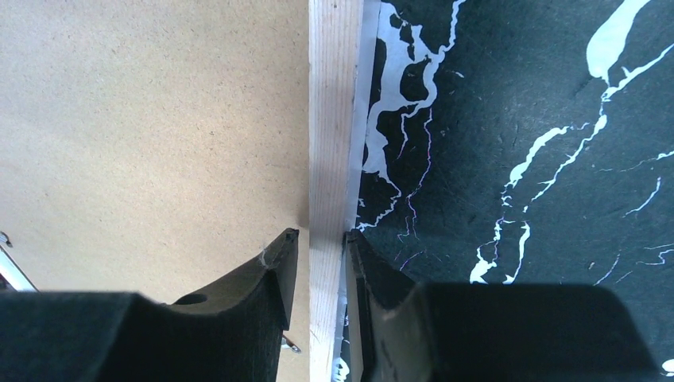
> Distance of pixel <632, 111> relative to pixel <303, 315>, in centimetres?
18.1
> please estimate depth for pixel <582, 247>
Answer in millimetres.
130
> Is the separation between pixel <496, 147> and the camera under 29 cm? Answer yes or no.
Yes
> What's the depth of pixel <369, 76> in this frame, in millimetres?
116
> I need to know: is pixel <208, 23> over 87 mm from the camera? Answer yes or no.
Yes
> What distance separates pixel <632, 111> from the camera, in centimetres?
9.9
